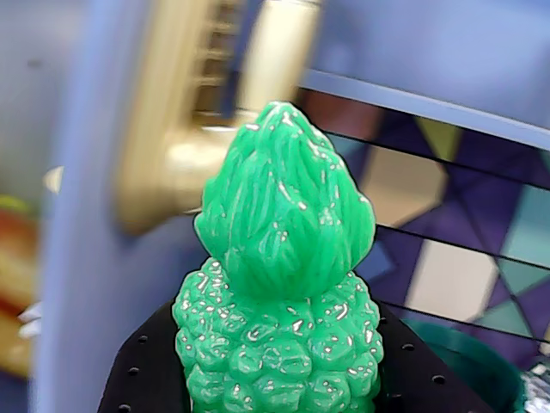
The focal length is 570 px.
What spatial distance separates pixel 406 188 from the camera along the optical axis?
408mm

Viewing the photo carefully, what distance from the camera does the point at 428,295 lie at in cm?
42.5

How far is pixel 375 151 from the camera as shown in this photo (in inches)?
15.91

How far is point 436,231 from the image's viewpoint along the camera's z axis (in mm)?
412
